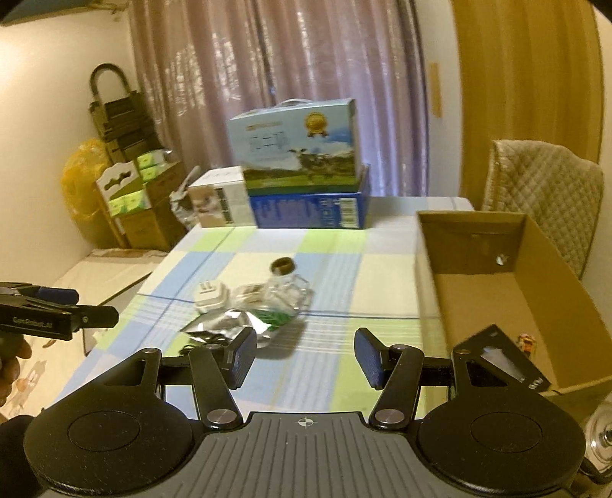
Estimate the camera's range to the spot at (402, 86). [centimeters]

About 118.6 cm.

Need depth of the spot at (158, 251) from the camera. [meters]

About 1.325 m.

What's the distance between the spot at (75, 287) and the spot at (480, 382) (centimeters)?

About 174.1 cm.

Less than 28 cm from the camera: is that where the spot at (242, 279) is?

No.

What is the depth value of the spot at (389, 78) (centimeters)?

About 120.4 cm.

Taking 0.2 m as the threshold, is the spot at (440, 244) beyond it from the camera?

Yes.

